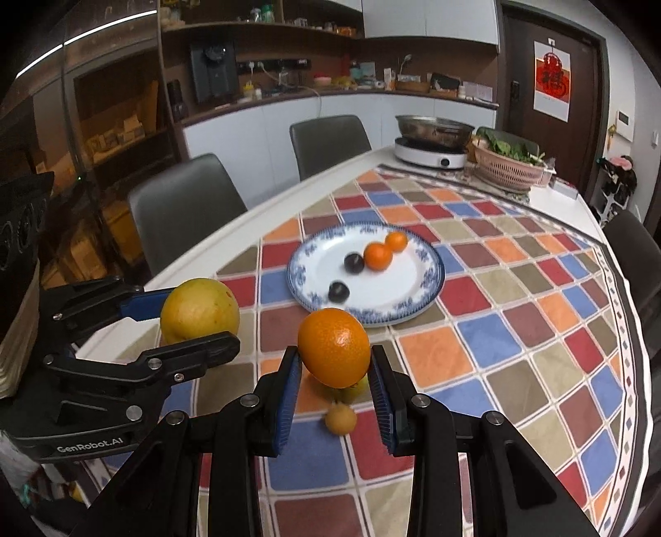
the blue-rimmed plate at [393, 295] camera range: 31.3 cm
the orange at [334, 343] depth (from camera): 10.1 cm
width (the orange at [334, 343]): 3.0 cm
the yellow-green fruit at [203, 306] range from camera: 11.6 cm
